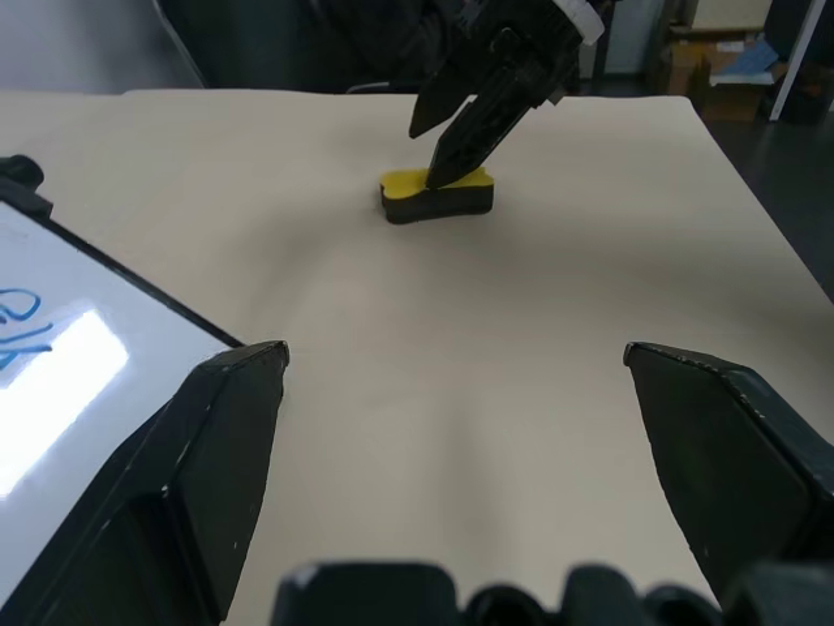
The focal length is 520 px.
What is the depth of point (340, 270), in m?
0.285
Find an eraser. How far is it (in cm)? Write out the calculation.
Pixel: (409, 202)
Opposite edges: (382, 199), (493, 188)
Size in the image = √((493 − 382)² + (199 − 188)²) = 112 px
Physical size ≈ 6.8 cm
Depth = focal length × physical size / size in the image = 520 × 6.8 / 112 = 31.6 cm
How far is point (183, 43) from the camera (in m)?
0.824
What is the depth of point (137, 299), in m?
0.187
